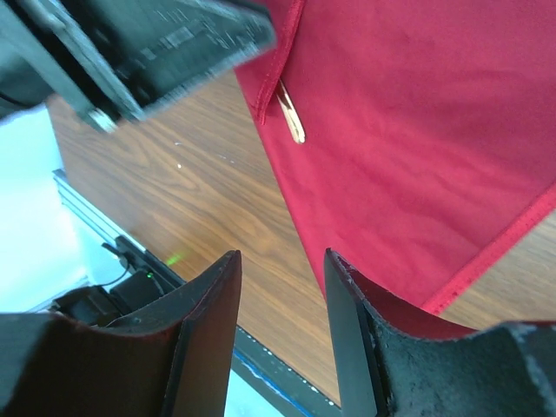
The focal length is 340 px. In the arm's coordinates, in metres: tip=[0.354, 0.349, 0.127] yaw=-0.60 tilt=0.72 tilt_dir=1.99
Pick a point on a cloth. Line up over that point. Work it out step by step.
Cloth: pixel (421, 173)
Spot straight below the gripper: (383, 174)
Error right in the picture ≈ 0.025 m
Error up in the picture ≈ 0.008 m
Picture right, in the arm's axes = (cos(yaw), sin(yaw)) = (cos(-0.60), sin(-0.60)) = (0.825, -0.565)
Picture up, in the arm's axes = (-sin(yaw), cos(yaw)) = (0.565, 0.825)
Move = error right · picture right + error up · picture up = 0.025 · (0.825, -0.565) + 0.008 · (0.565, 0.825) = (0.025, -0.008) m
Target = tip + move = (0.354, 0.349) + (0.025, -0.008) = (0.379, 0.341) m
Length of the move = √(0.025² + (-0.008)²) = 0.026 m
Already lined up (within 0.02 m)? 0.026 ≥ 0.02, so no
